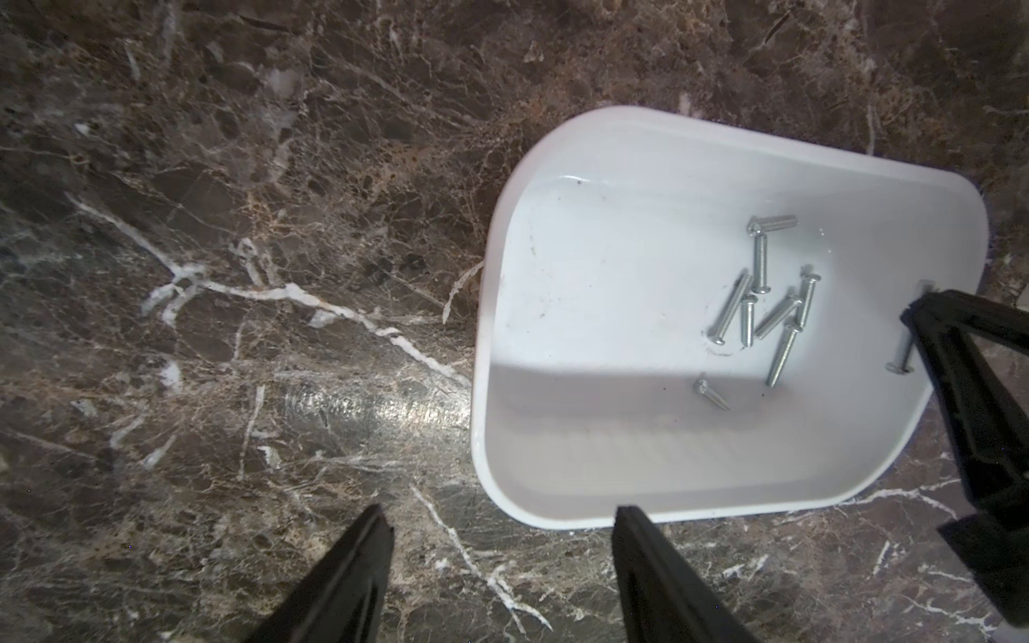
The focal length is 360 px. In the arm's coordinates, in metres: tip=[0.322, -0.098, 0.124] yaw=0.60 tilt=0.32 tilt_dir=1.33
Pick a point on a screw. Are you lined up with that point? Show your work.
Screw: at (716, 333)
Spot straight below the gripper: (476, 436)
Gap right in the image ≈ 0.157 m
Gap up in the image ≈ 0.010 m
Image right, in the arm's axes = (cos(yaw), sin(yaw)) = (cos(0.60), sin(0.60)) = (0.825, 0.565)
Image up, in the arm's axes = (-sin(yaw), cos(yaw)) = (-0.565, 0.825)
Move = gap right × image right + gap up × image up = 0.157 × (0.825, 0.565) + 0.010 × (-0.565, 0.825) = (0.124, 0.097) m
Goal = tip + move = (0.322, -0.098) + (0.124, 0.097) = (0.446, -0.001) m
Distance to move = √(0.124² + 0.097²) = 0.157 m
Lined up (within 0.02 m)? 0.157 ≥ 0.02, so no
